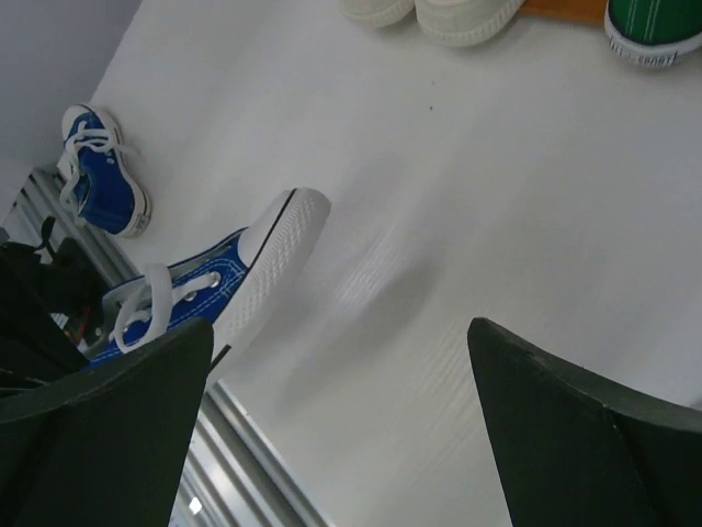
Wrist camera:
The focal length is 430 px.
What's the depth of the spot at (279, 139) in this frame?
A) 27 inches
B) 18 inches
B
What's the depth of the spot at (656, 291) in this frame?
A) 11 inches
B) 7 inches
A
What's the depth of the spot at (36, 219) in this frame?
A) 55 inches
B) 28 inches
C) 215 inches
D) 108 inches
B
What's the depth of the spot at (534, 438) in this frame?
A) 8 inches
B) 39 inches
C) 18 inches
D) 4 inches
D
